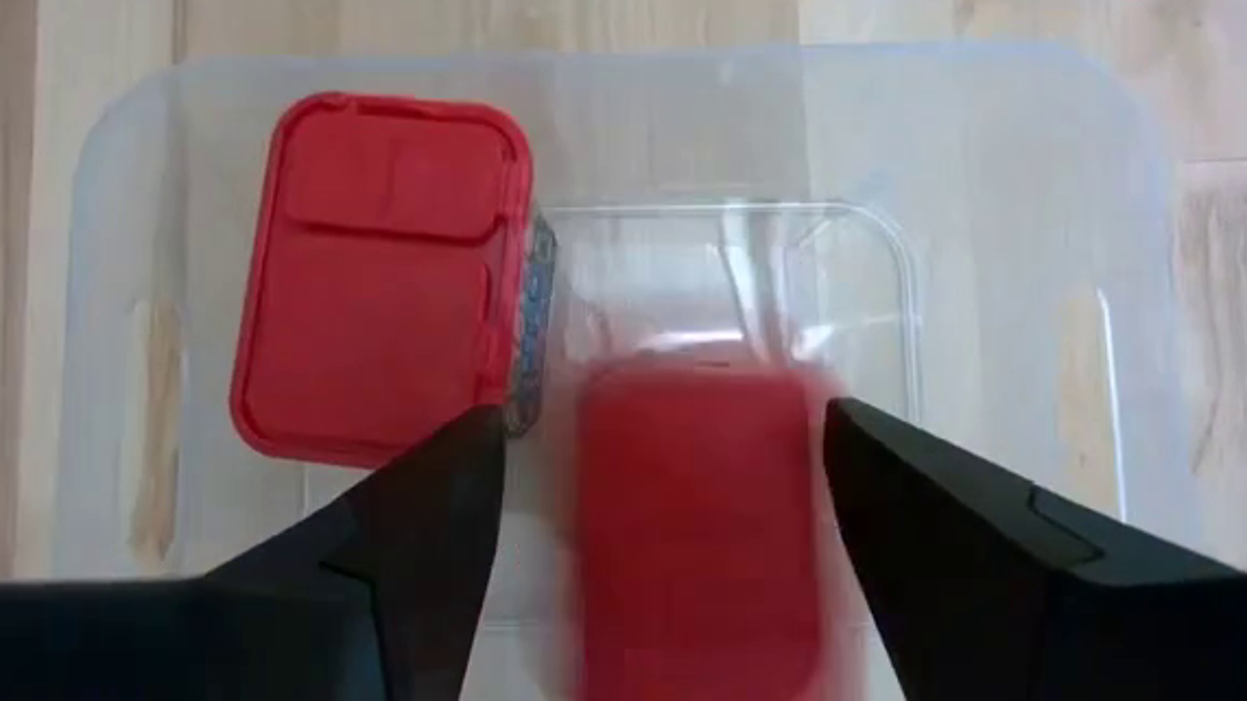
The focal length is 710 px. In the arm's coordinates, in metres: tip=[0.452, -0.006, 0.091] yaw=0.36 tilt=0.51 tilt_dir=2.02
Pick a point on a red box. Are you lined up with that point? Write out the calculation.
Red box: at (704, 516)
Going straight down, the gripper lands at: (657, 428)
Error right in the image ≈ 0.007 m
Error up in the image ≈ -0.013 m
Image right, in the arm's axes = (cos(yaw), sin(yaw)) = (cos(0.36), sin(0.36)) = (0.936, 0.352)
Image up, in the arm's axes = (-sin(yaw), cos(yaw)) = (-0.352, 0.936)
Move = error right * image right + error up * image up = 0.007 * (0.936, 0.352) + (-0.013) * (-0.352, 0.936) = (0.011, -0.010) m
Goal = tip + move = (0.452, -0.006) + (0.011, -0.010) = (0.463, -0.016) m
Length of the move = sqrt(0.011^2 + (-0.010)^2) = 0.015 m
Lined up (within 0.02 m)? 0.015 < 0.02, so yes
